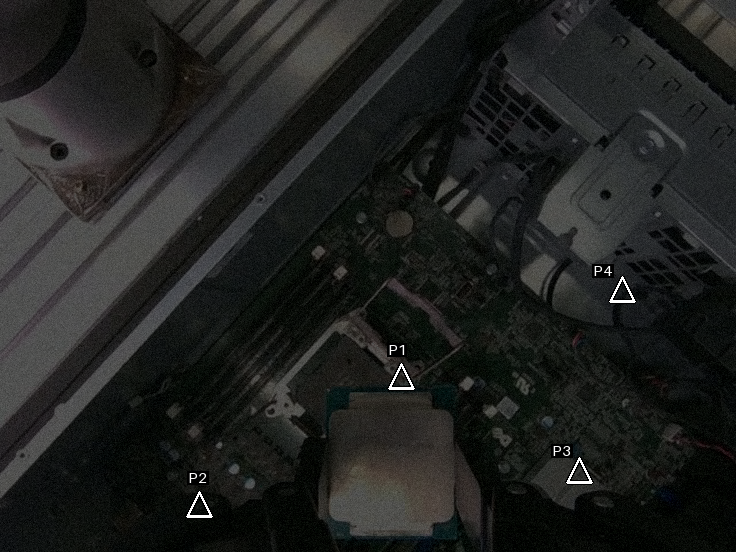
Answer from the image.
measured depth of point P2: 4 inches.
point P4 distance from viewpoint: 13 inches.
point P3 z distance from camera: 12 inches.
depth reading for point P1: 13 inches.
